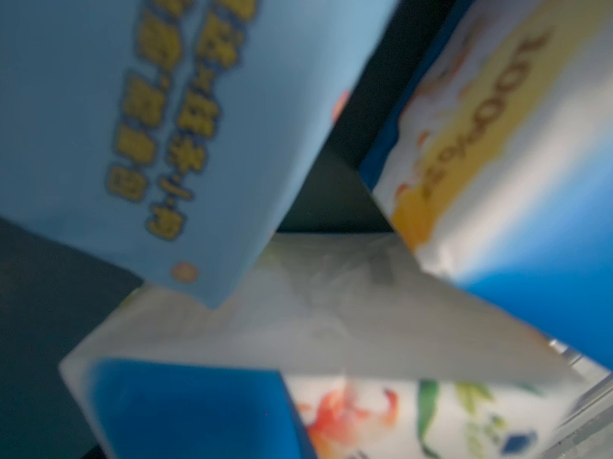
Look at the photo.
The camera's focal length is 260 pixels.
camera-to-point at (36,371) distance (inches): 5.6
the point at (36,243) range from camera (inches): 4.2
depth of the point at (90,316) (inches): 4.8
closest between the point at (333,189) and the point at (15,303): point at (333,189)
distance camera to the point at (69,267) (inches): 4.4
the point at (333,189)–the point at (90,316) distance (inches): 5.2
